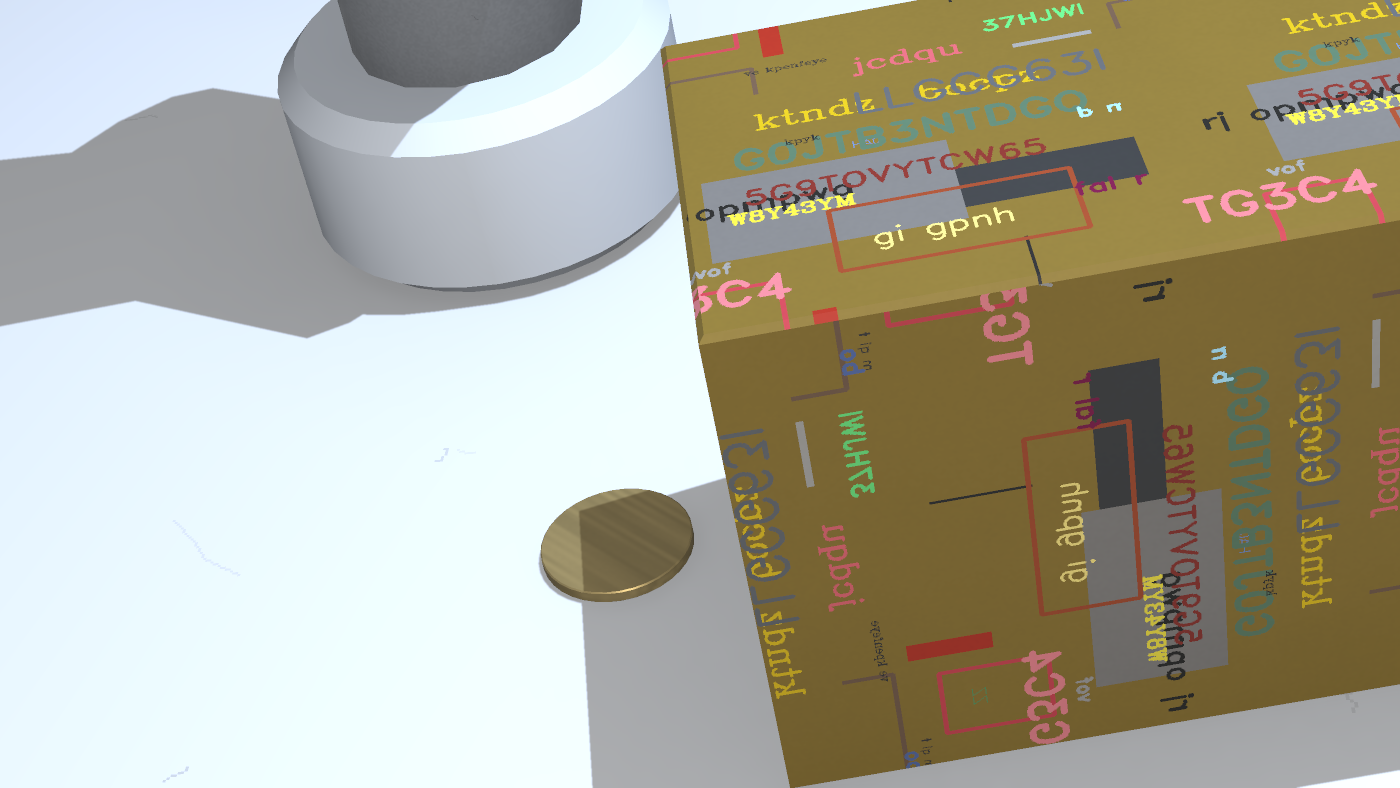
Q1. How far does the camera sit from the spot at <832, 337>?
(A) 9 centimeters (B) 16 centimeters (C) 28 centimeters (D) 5 centimeters
A1. (C) 28 centimeters

Q2. Compare the depth of the coin @ <617, 545> and the spot at <846, 652>. Which is farther?
(A) the coin @ <617, 545> (B) the spot at <846, 652>
A2. (A) the coin @ <617, 545>

Q3. Report the depth value at the spot at <1124, 34>.
(A) 31 centimeters (B) 15 centimeters (C) 66 centimeters (D) 142 centimeters
A3. (A) 31 centimeters

Q4. Could you estimate how far the spot at <727, 398> is from the camera?
(A) 13 centimeters (B) 3 centimeters (C) 28 centimeters (D) 6 centimeters
A4. (C) 28 centimeters

Q5. I'm checking: the spot at <813, 331> further than 50 centimeters from the camera?
(A) Yes (B) No
A5. (B) No

